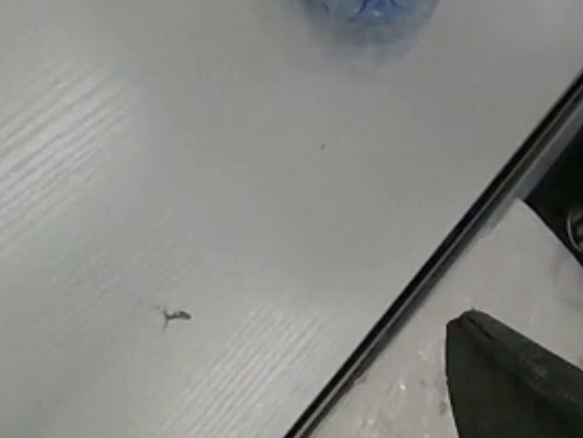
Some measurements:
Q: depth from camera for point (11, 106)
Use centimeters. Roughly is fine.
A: about 35 centimeters
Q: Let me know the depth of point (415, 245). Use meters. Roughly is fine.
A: about 0.42 meters
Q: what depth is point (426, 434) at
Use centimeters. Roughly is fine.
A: about 39 centimeters
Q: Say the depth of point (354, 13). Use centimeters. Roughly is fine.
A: about 41 centimeters
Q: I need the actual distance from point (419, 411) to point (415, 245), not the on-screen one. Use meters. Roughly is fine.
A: about 0.08 meters
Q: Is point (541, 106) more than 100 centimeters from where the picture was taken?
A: no
